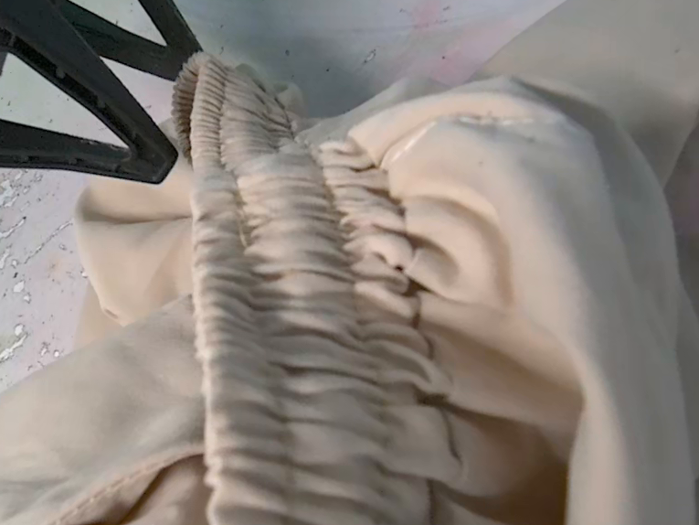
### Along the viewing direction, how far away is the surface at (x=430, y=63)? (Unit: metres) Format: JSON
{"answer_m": 0.324}

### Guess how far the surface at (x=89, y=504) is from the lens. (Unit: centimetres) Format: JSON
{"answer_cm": 8.8}

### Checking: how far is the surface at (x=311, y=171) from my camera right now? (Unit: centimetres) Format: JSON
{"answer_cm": 12.1}

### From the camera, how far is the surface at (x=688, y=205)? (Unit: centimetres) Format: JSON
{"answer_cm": 26.5}

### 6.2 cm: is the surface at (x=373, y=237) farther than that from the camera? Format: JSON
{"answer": true}

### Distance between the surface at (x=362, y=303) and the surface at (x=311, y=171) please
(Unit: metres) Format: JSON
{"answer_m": 0.029}

